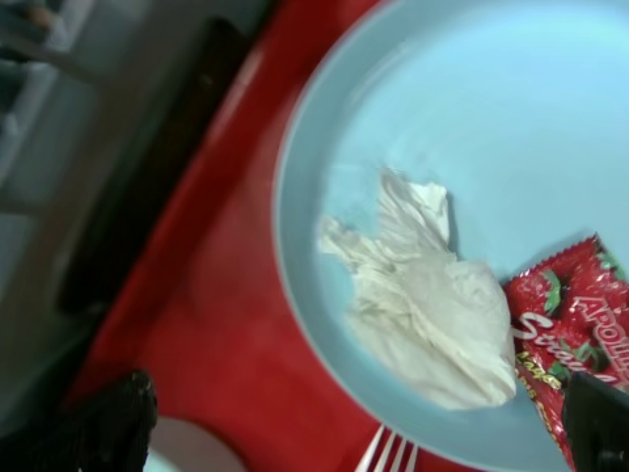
Prompt: To aim the TCP right at the plate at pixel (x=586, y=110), is that up or down in the image? Use a full sentence.
Response: For the jaws to point directly at the plate, the camera frame direction is up.

Prompt: Figure out the distance from the fingertips to the red tray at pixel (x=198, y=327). Use a full sentence.
Response: From the fingertips, the distance to the red tray comes to 0.125 metres.

Prompt: how far in front of the tool tip is the plate, along the approach
Use a full sentence.
Response: The forward distance from the fingertips along the tool axis to the plate is 0.095 metres.

